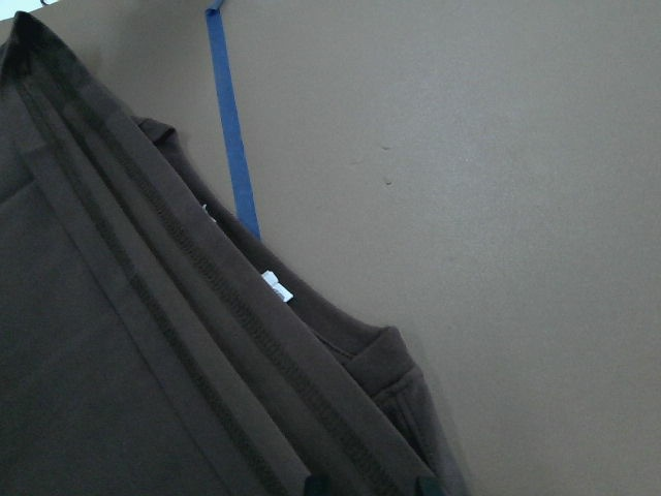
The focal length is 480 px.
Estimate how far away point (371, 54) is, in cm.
27.8
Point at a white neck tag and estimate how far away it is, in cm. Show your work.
Location: (277, 289)
Endpoints: (265, 272), (290, 301)
Size in pixels = sqrt((290 - 265)^2 + (301 - 272)^2) = 38 px
Real size ≈ 1.9 cm
Depth = focal length * real size / size in pixels = 480 * 1.9 / 38 = 24.0 cm
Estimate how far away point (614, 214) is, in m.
0.219
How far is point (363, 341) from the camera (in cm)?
21.1
